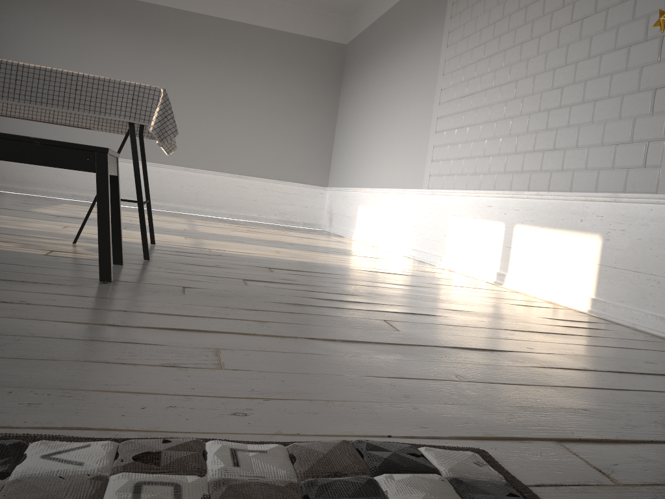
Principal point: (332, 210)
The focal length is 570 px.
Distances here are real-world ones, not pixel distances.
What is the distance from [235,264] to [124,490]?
90.6 inches

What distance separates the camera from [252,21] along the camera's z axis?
7.72 meters

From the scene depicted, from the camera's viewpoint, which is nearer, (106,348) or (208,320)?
(106,348)

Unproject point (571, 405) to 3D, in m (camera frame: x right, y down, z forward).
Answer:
(0.52, 0.42, 1.25)

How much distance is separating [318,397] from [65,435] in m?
0.45

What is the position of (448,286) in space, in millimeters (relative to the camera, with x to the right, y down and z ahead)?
(637, 421, 3157)

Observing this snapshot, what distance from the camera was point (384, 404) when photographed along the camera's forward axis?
1090mm

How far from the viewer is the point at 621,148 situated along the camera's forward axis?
274 centimetres

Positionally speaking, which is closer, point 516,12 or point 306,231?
point 516,12

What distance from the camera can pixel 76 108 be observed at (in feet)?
8.12

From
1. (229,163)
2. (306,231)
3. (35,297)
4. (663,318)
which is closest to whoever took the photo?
(35,297)

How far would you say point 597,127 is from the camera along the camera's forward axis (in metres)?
2.92

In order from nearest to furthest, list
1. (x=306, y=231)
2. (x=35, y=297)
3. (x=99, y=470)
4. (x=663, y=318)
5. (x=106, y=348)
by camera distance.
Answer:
(x=99, y=470)
(x=106, y=348)
(x=35, y=297)
(x=663, y=318)
(x=306, y=231)

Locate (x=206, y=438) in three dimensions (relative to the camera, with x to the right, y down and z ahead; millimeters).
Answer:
(-186, 335, 844)

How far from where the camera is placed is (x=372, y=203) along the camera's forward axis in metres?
6.18

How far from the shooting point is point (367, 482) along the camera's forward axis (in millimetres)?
713

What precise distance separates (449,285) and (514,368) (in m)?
1.72

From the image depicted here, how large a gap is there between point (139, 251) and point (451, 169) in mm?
2468

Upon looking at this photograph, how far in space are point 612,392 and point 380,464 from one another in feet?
2.98

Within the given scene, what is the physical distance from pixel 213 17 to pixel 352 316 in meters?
6.54

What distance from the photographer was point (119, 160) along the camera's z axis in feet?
24.1

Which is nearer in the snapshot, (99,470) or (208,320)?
(99,470)

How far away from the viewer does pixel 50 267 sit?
2116 mm
